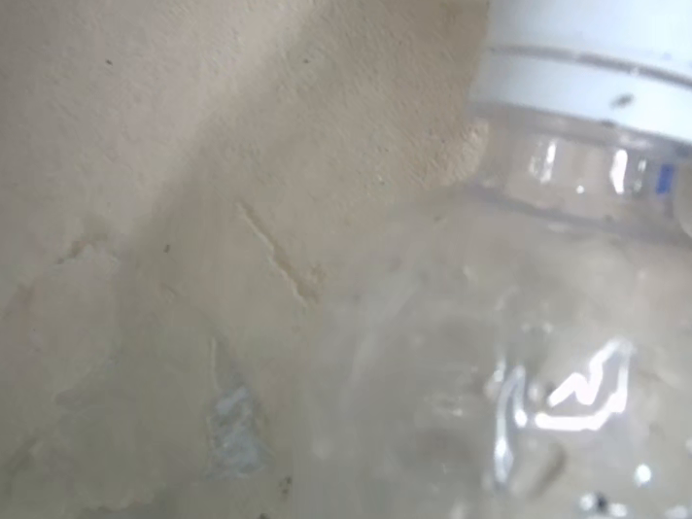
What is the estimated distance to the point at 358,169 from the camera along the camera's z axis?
129 mm

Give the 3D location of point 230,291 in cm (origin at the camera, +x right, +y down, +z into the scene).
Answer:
(-2.2, 0.5, 13.9)

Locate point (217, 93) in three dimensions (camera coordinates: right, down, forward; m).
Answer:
(-0.023, -0.030, 0.131)

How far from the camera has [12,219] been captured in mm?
144

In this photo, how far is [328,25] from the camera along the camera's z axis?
0.406 ft

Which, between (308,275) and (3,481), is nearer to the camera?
(308,275)

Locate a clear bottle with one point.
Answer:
(536, 398)

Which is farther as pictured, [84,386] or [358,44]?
[84,386]

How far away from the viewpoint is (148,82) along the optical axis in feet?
0.435

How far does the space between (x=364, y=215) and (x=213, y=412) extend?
50mm

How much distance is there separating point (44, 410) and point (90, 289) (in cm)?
2.7

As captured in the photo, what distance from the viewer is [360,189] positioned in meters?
0.130

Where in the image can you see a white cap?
(607, 27)

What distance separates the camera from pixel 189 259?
139 millimetres

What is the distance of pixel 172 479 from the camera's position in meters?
0.151

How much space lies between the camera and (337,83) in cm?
12.6

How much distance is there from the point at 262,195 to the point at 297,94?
0.020 meters

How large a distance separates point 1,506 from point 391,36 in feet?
0.404
